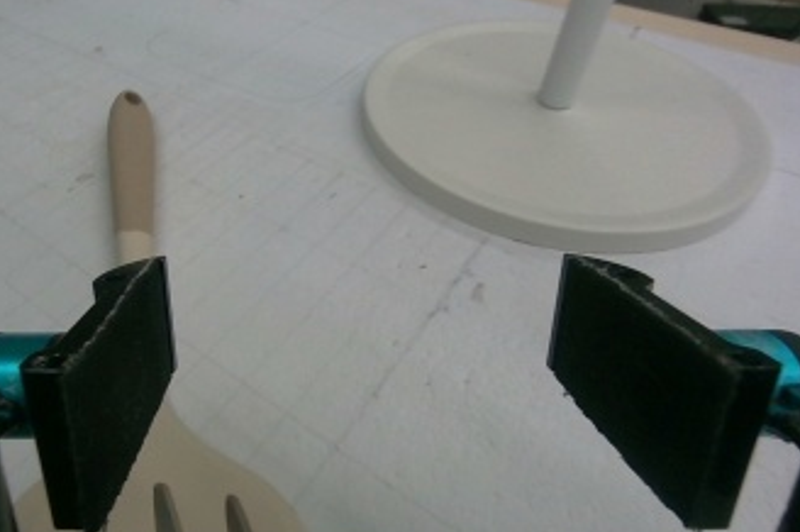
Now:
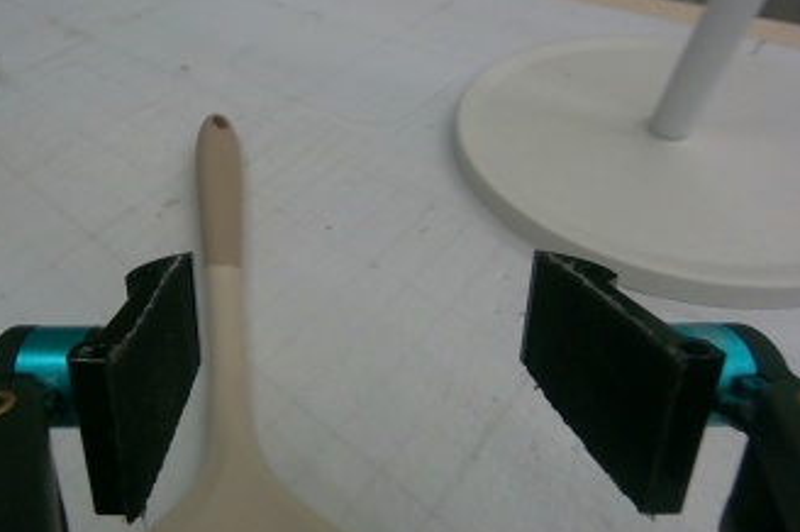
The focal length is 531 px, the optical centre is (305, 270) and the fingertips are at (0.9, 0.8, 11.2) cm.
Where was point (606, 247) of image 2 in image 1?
[501, 205]
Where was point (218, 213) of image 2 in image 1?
[130, 184]
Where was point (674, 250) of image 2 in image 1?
[559, 204]
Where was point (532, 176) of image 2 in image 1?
[434, 144]
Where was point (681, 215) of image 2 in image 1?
[566, 175]
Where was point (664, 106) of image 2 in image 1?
[548, 80]
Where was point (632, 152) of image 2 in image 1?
[524, 121]
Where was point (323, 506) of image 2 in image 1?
[231, 449]
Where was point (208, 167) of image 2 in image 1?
[120, 142]
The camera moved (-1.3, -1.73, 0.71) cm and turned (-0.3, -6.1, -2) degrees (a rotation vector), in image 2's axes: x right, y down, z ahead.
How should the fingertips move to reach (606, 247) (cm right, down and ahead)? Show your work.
In image 1: (501, 205)
Lens distortion: small
Without the rotation = (501, 205) rotated by (0.3, 6.1, 2) degrees = (571, 207)
Shift in y = 207 − 247 = -40 px
Pixels from centre = 207 − 270 = -63 px
Depth = (focal length × move down − pixels from centre × move ahead) ÷ shift = (531 × (-1.73) − (-63) × 0.71) ÷ (-40) = (-918.63 − (-44.73)) ÷ (-40) = -873.9 ÷ (-40) = 21.8 cm
Right of the camera = (x − centre x) × depth ÷ focal length = (606 − 305) × 21.8 ÷ 531 = 12.4 cm
Down from the camera = (y − centre y) × depth ÷ focal length = (247 − 270) × 21.8 ÷ 531 = -0.9 cm
Offset = (right, down, depth) − fingertips = (12.4, -0.9, 21.8) − (0.9, 0.8, 11.2) = (11.5, -1.7, 10.6) cm
Between the fingers? no
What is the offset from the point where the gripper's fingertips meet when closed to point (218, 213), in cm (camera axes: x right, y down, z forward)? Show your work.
In image 1: (130, 184)
Lens distortion: small
Without the rotation = (130, 184) rotated by (0.3, 6.1, 2) degrees = (194, 179)
Shift in y = 179 − 213 = -34 px
Pixels from centre = 179 − 270 = -91 px
Depth = (focal length × move down − pixels from centre × move ahead) ÷ shift = (531 × (-1.73) − (-91) × 0.71) ÷ (-34) = (-918.63 − (-64.61)) ÷ (-34) = -854.02 ÷ (-34) = 25.1 cm
Right of the camera = (x − centre x) × depth ÷ focal length = (218 − 305) × 25.1 ÷ 531 = -4.1 cm
Down from the camera = (y − centre y) × depth ÷ focal length = (213 − 270) × 25.1 ÷ 531 = -2.7 cm
Offset = (right, down, depth) − fingertips = (-4.1, -2.7, 25.1) − (0.9, 0.8, 11.2) = (-5.0, -3.5, 13.9) cm
Between the fingers? no
